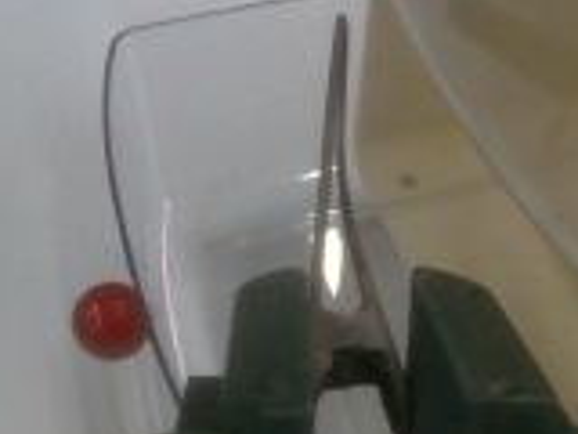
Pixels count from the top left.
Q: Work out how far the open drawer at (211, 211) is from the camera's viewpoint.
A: 251 mm
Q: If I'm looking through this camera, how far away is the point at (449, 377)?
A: 80 mm
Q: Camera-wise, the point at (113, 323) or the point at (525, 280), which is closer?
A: the point at (113, 323)
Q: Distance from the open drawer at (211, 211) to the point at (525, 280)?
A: 98 mm
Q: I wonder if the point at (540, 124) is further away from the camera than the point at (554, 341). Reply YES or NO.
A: NO
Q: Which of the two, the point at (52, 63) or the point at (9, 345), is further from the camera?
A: the point at (52, 63)
